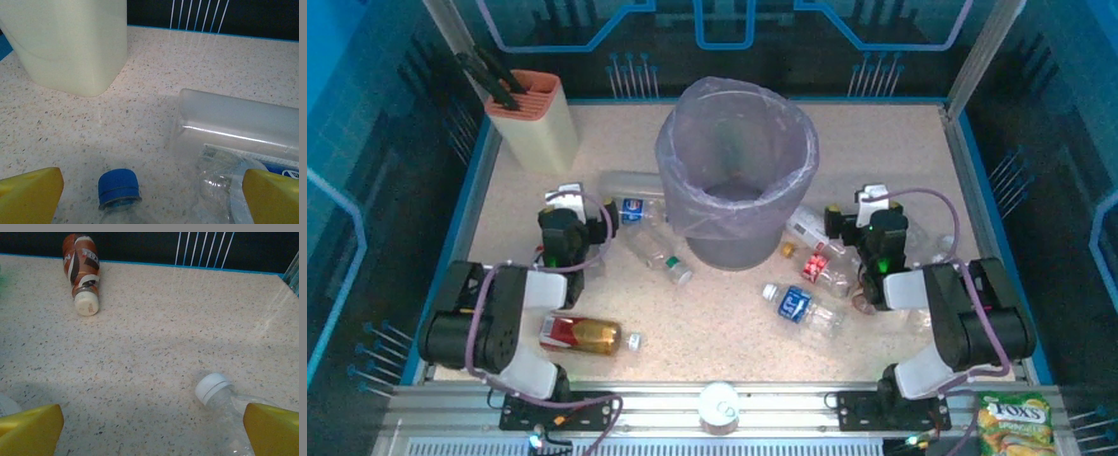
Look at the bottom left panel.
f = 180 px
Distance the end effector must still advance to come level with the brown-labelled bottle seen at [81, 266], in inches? Estimated 9.1 in.
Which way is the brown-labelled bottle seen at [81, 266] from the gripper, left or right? I'm going with left.
